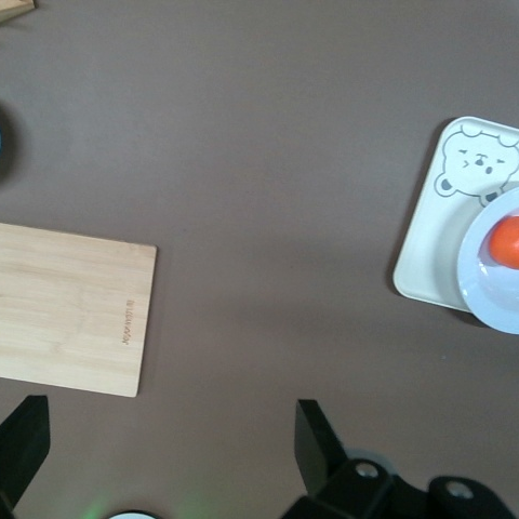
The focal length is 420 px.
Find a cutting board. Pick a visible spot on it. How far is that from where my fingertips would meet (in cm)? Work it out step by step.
Where the fingertips would meet: pixel (172, 422), depth ≈ 16.4 cm
Cutting board: pixel (44, 303), depth ≈ 62.0 cm
Ahead = object depth - fingertip depth = 62.0 - 16.4 = 45.6 cm
Right of the fingertips ≈ -21.8 cm
Down from the fingertips ≈ -0.4 cm
Straight-line distance = √(ahead² + right² + down²) = √(45.6² + (-21.8)² + (-0.4)²) = 50.5 cm
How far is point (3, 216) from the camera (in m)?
0.608
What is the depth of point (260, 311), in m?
0.638
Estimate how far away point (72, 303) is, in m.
0.620
